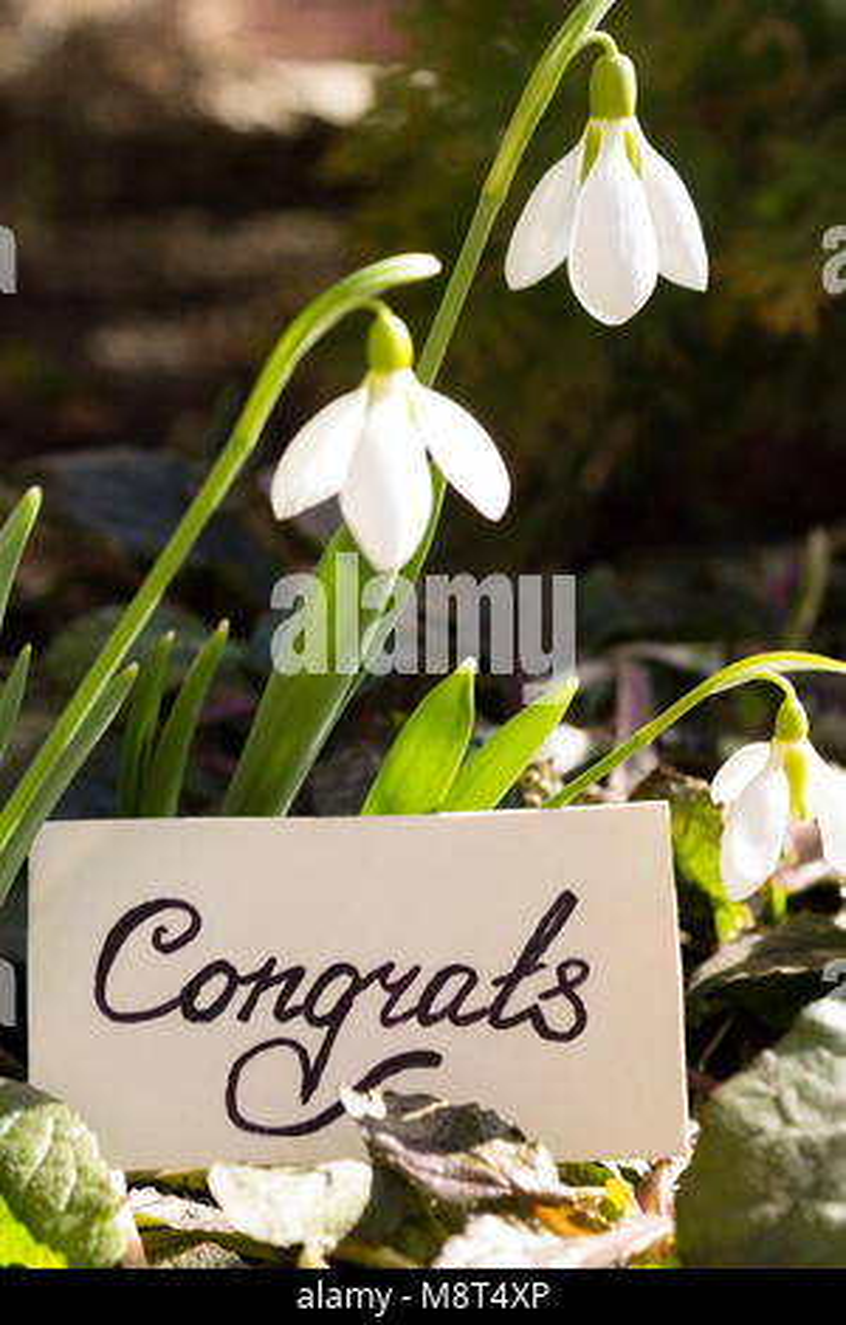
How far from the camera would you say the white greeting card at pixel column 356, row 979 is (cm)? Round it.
Estimated at 35cm.
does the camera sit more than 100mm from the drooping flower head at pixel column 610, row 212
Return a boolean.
true
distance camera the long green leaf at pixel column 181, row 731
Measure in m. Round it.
Depth: 0.36m.
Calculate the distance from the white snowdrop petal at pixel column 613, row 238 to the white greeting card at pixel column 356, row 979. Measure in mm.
Close to 110mm.
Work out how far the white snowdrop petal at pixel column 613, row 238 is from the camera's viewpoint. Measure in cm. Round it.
The white snowdrop petal at pixel column 613, row 238 sits about 31cm away.
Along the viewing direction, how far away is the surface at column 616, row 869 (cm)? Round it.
Roughly 36cm from the viewpoint.
